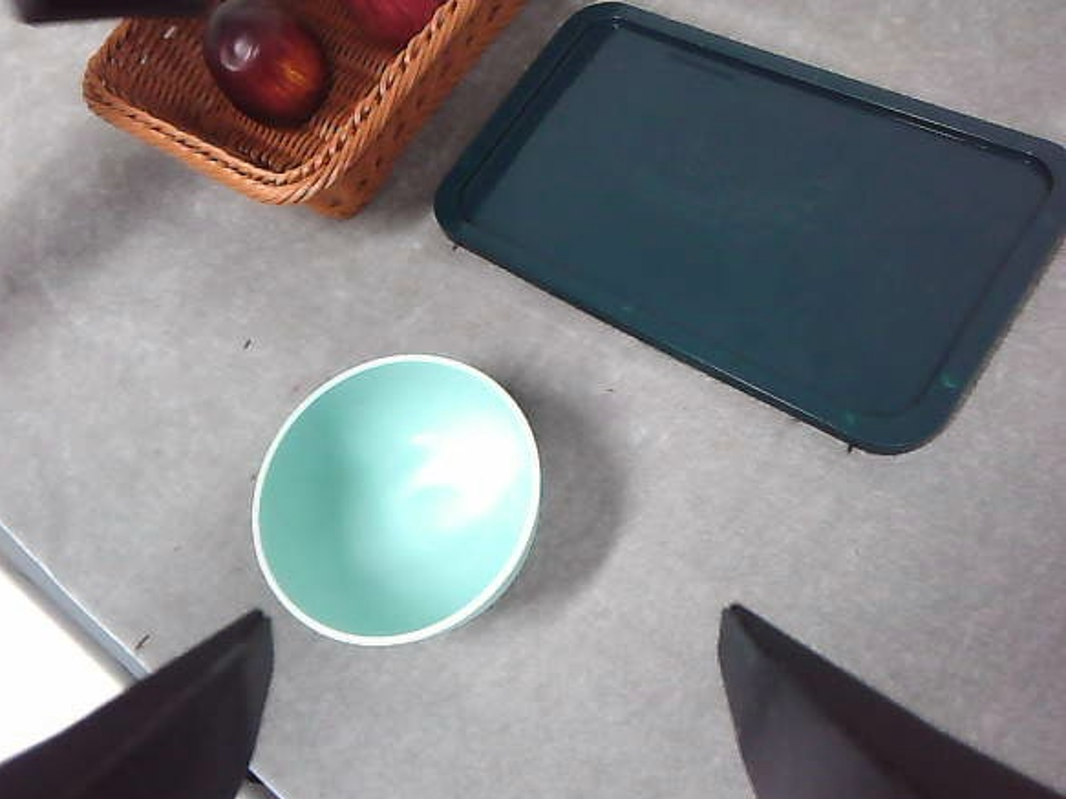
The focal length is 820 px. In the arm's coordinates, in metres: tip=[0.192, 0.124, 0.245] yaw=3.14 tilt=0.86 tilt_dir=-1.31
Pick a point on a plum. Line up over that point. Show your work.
Plum: pixel (266, 61)
Spot straight below the gripper: (661, 760)
Offset right in the image ~ -0.173 m
Offset up in the image ~ 0.344 m
Image right, in the arm's axes = (cos(yaw), sin(yaw)) = (cos(3.14), sin(3.14)) = (-1.000, 0.002)
Image up, in the arm's axes = (-sin(yaw), cos(yaw)) = (-0.002, -1.000)
Move = offset right * image right + offset up * image up = -0.173 * (-1.000, 0.002) + 0.344 * (-0.002, -1.000) = (0.172, -0.344) m
New position = tip + move = (0.192, 0.124) + (0.172, -0.344) = (0.364, -0.220) m
Distance to move = sqrt(0.172**2 + (-0.344)**2) = 0.385 m
Lined up already (within 0.02 m)? 0.385 >= 0.02, so no
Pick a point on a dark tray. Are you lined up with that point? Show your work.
Dark tray: pixel (756, 220)
Spot straight below the gripper: (661, 760)
Offset right in the image ~ 0.065 m
Offset up in the image ~ 0.235 m
Image right, in the arm's axes = (cos(yaw), sin(yaw)) = (cos(3.14), sin(3.14)) = (-1.000, 0.002)
Image up, in the arm's axes = (-sin(yaw), cos(yaw)) = (-0.002, -1.000)
Move = offset right * image right + offset up * image up = 0.065 * (-1.000, 0.002) + 0.235 * (-0.002, -1.000) = (-0.065, -0.235) m
New position = tip + move = (0.192, 0.124) + (-0.065, -0.235) = (0.127, -0.111) m
Distance to move = sqrt((-0.065)**2 + (-0.235)**2) = 0.244 m
Lined up (within 0.02 m)? 0.244 >= 0.02, so no
